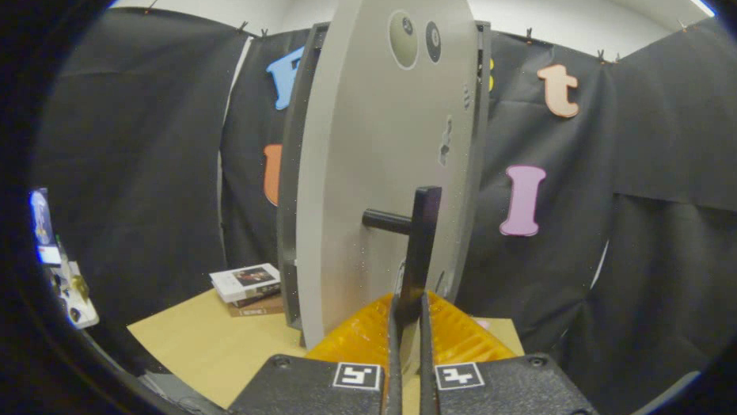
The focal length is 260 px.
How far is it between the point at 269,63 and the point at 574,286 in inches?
64.54

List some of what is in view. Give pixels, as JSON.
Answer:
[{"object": "shoe cabinet door", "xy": [385, 167]}, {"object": "light wooden worktop", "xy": [208, 349]}]

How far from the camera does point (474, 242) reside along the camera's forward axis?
0.865m

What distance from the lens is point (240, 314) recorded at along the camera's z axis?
2.261ft

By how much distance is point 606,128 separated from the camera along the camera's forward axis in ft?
2.079

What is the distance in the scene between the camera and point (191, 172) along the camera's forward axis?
858 mm

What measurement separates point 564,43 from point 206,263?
1.887 meters

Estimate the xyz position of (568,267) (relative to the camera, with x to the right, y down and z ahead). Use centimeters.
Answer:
(75.3, 27.5, 75.2)

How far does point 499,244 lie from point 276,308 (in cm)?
80.2

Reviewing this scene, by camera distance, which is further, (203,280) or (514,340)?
(203,280)

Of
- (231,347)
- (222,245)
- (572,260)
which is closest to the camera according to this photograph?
(231,347)

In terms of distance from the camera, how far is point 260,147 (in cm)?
90.1

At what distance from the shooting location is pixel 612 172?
2.113 ft

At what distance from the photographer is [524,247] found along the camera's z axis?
0.803 m

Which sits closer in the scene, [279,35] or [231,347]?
[231,347]

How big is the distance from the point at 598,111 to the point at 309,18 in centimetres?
130.0

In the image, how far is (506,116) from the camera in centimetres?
75.8

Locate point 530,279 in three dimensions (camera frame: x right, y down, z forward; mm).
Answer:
(601, 324, 808)
